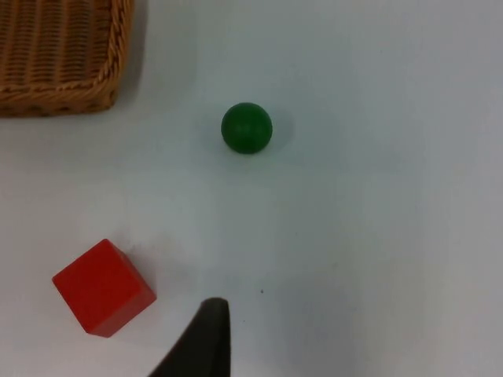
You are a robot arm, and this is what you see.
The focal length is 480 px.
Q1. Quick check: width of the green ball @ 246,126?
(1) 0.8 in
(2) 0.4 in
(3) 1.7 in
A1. 3

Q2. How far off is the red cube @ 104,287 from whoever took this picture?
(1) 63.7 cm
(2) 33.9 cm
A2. 2

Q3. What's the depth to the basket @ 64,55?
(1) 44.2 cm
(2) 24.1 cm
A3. 1

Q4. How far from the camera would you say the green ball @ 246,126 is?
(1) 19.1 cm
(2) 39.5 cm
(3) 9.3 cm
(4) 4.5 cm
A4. 2

